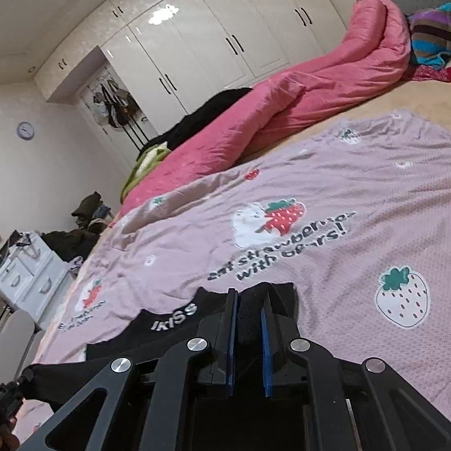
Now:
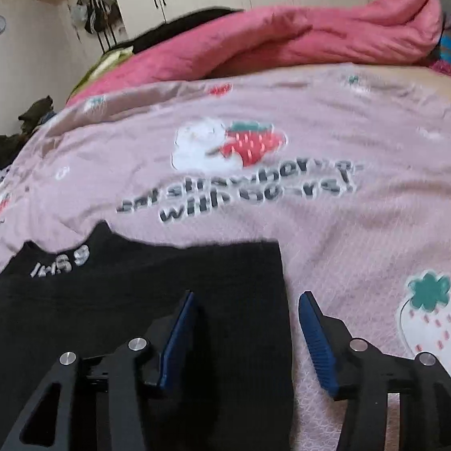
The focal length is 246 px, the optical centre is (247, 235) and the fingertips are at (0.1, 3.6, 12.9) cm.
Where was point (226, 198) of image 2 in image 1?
[274, 258]
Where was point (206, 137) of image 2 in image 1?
[253, 219]
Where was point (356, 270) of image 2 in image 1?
[348, 279]
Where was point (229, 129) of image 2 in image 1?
[267, 210]
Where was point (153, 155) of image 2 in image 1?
[221, 239]
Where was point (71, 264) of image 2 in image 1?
[184, 315]
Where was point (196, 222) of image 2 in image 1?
[260, 276]
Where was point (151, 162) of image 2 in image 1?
[221, 244]
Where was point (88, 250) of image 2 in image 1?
[195, 305]
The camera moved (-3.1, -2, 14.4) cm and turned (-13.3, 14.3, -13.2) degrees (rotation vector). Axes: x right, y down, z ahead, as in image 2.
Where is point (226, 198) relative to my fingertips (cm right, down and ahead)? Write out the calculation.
Same point in image 1: (274, 258)
Lens distortion: small
Without the rotation = (274, 258) rotated by (13.3, -14.3, 13.2) degrees = (213, 199)
Shift in x = 213 - 226 = -13 px
Pixels from centre = 213 - 247 = -34 px
Depth = (focal length * move right - pixels from centre * move ahead) / shift = (246 * (-3.1) - (-34) * 14.4) / (-13) = (-762.6 - (-489.6)) / (-13) = -273 / (-13) = 21.0 cm
Right of the camera = (x - centre x) * depth / focal length = (226 - 247) * 21.0 / 246 = -1.8 cm
Down from the camera = (y - centre y) * depth / focal length = (198 - 235) * 21.0 / 246 = -3.2 cm
From the fingertips = (right, down, depth) - fingertips = (-1.8, -3.2, 21.0) - (0.1, 3.6, 12.9) = (-1.9, -6.8, 8.1) cm
Is that point where the fingertips would close? no
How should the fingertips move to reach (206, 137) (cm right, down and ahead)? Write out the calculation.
Same point in image 1: (253, 219)
Lens distortion: too large to triangulate
Depth by eye ~ 30.6 cm
Right of the camera ~ -5.5 cm
Down from the camera ~ -13.1 cm
From the fingertips = (right, down, depth) - fingertips = (-5.5, -13.1, 30.6) - (0.1, 3.6, 12.9) = (-5.6, -16.7, 17.7) cm
Is that point where the fingertips would close? no
